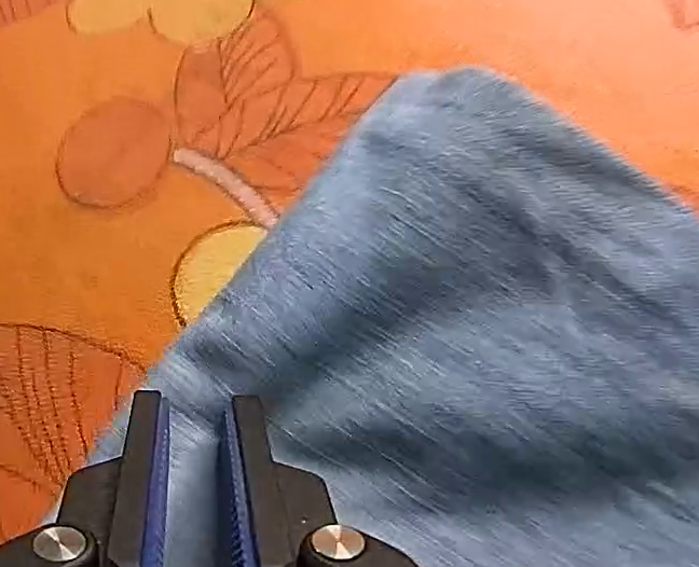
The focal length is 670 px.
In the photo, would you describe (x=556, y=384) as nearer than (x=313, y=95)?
Yes

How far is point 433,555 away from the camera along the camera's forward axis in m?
0.122

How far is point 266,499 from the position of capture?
3.44 inches

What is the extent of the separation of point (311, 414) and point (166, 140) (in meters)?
0.087

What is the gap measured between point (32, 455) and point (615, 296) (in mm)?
134

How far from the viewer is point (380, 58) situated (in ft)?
0.584

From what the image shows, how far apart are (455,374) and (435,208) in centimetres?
3.3

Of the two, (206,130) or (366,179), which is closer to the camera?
(366,179)

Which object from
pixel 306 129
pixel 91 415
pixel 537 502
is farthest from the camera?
pixel 306 129

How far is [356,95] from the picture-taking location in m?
0.174

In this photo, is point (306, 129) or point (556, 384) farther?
point (306, 129)

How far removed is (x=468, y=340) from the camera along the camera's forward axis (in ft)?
0.424

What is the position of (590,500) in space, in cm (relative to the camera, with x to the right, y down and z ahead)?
(4.9, 4.2, 12.1)

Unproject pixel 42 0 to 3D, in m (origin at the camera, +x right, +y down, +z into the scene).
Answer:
(-0.100, -0.097, 0.194)

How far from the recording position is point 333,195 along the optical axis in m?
0.138

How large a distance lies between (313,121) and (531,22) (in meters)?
0.072

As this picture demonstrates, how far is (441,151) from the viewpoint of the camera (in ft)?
0.452

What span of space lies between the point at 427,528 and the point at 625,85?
0.417 feet

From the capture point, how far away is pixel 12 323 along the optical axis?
0.506ft

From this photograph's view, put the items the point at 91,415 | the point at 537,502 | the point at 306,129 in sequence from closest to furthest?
the point at 537,502 → the point at 91,415 → the point at 306,129

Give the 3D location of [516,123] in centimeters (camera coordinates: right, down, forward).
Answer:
(3.7, -3.4, 14.1)

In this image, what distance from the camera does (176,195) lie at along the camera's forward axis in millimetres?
166

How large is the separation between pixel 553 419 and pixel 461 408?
0.018 meters
